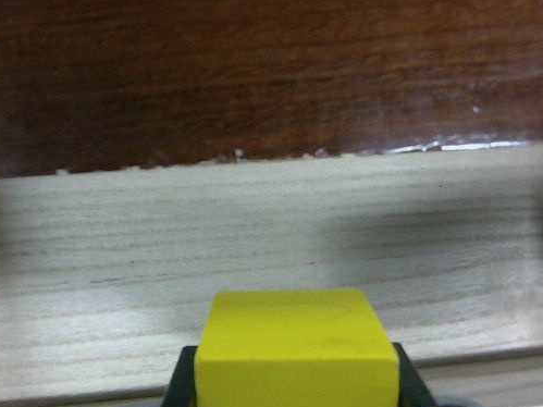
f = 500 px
**Locate the block with one point.**
(295, 379)

